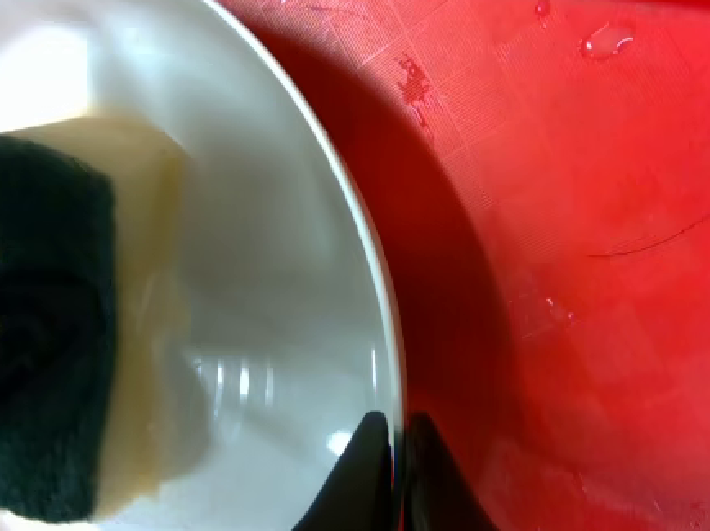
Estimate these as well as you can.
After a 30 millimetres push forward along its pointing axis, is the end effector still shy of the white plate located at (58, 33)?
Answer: Yes
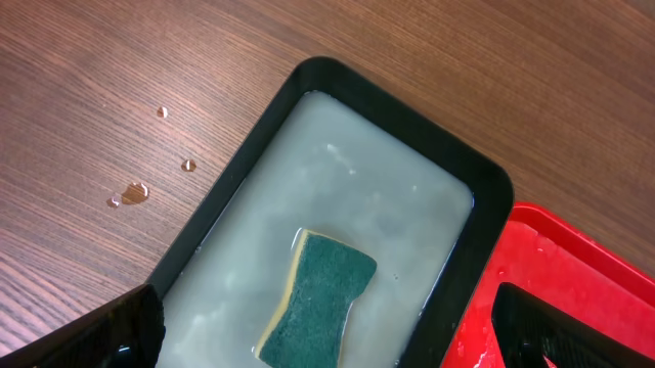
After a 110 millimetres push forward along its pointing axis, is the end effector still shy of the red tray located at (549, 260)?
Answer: Yes
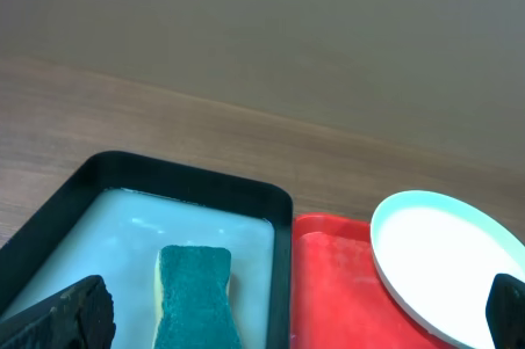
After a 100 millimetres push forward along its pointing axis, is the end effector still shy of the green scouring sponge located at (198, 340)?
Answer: No
